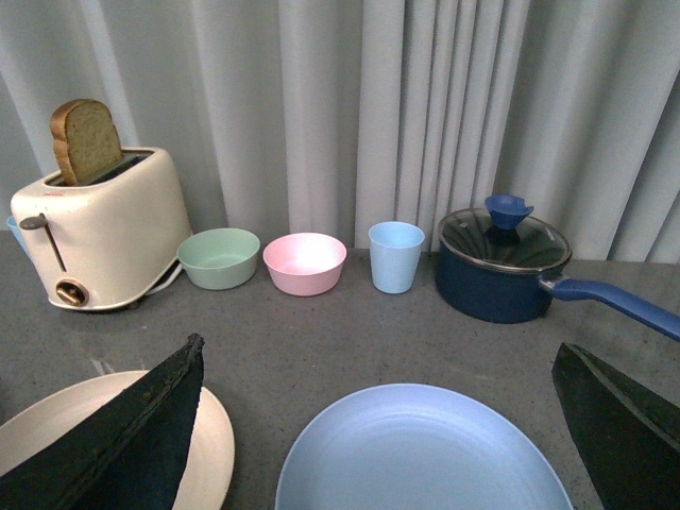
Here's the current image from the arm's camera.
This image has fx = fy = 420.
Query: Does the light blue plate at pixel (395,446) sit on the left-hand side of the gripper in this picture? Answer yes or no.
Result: No
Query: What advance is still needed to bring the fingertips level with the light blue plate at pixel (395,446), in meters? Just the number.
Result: 0.169
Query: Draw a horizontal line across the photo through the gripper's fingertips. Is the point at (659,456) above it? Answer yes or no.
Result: No
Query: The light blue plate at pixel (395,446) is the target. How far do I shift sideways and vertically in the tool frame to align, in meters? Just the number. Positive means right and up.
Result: [0.042, -0.266]
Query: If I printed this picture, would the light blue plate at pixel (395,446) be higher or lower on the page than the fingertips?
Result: Lower
